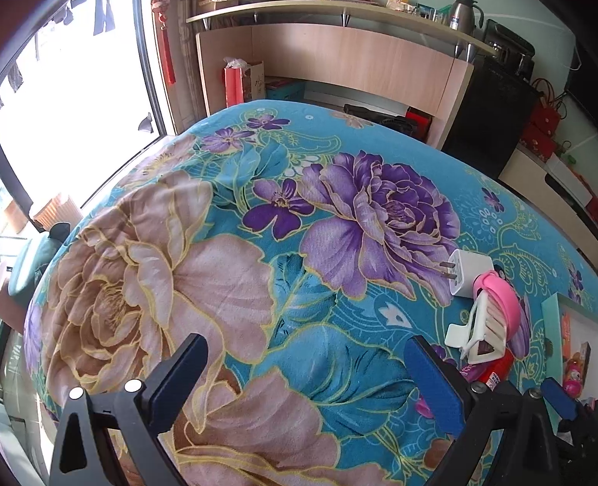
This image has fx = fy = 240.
Q: Which one's further back, the spot at column 499, row 200 or the spot at column 398, row 392?
A: the spot at column 499, row 200
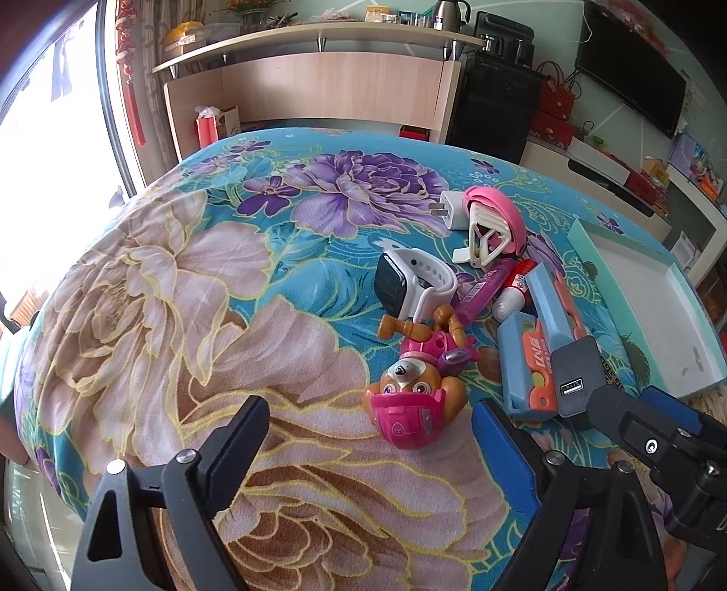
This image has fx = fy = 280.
Q: Which one's further back, the spot at column 469, row 354 or the spot at column 323, row 198?
A: the spot at column 323, row 198
